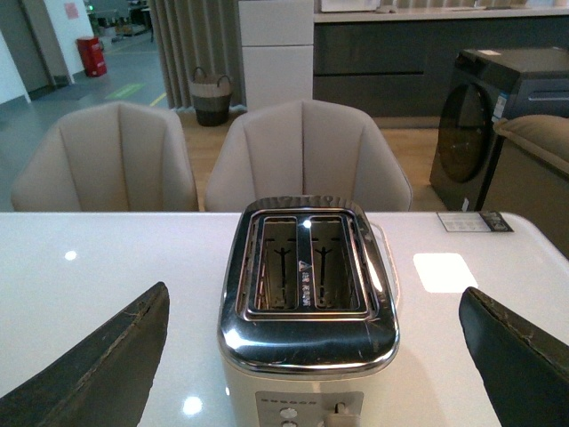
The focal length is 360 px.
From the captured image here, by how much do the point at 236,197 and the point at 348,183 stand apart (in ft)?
0.957

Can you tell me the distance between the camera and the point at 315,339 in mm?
275

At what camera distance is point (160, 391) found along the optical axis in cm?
44.1

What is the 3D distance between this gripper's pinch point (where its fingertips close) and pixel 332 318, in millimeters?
203

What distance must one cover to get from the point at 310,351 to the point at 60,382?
22.4cm

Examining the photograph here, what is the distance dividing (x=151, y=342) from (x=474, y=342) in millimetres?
84

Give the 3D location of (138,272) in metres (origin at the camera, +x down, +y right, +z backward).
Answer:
(0.099, -0.263, -0.635)

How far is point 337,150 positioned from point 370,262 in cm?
59.3

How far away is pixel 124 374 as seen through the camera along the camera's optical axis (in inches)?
3.02

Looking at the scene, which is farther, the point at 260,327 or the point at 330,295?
the point at 330,295

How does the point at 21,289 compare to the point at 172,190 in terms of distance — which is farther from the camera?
the point at 172,190

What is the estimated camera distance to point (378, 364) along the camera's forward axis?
264 millimetres

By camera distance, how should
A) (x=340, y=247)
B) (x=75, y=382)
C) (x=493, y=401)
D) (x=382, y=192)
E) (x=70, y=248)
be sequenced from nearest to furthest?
1. (x=75, y=382)
2. (x=493, y=401)
3. (x=340, y=247)
4. (x=70, y=248)
5. (x=382, y=192)

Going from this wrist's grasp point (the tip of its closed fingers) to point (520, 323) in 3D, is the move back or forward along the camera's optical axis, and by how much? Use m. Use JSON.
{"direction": "back", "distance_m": 0.018}

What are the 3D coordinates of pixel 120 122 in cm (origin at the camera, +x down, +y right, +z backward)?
(-25.8, -44.5, -95.4)

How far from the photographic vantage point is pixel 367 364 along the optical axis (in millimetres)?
262

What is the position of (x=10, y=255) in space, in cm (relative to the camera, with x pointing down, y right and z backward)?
(7.5, -53.6, -68.5)

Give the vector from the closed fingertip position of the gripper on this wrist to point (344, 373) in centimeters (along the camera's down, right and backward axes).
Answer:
(9.3, 3.6, -16.0)

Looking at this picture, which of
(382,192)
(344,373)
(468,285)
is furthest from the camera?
(382,192)

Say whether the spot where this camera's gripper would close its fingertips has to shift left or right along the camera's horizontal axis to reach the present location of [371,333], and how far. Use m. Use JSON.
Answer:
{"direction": "right", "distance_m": 0.061}

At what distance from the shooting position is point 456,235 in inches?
28.00

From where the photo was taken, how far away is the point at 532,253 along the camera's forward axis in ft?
2.171

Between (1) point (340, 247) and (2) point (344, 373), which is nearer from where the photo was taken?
(2) point (344, 373)

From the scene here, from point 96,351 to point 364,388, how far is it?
0.245 m

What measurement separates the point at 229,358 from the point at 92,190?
2.887ft

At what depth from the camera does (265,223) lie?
0.423 m

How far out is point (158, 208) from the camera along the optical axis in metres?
0.979
